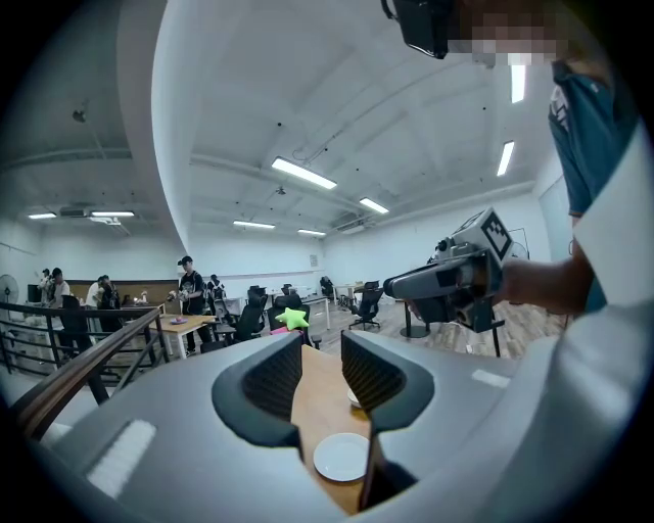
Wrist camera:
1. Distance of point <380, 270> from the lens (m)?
5.359 m.
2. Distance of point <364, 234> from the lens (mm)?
5938 mm.
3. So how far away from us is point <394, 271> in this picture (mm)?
4991 mm.
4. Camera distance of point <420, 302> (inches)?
7.0 in.
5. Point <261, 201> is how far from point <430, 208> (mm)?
5047 mm.
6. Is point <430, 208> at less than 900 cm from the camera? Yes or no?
Yes.
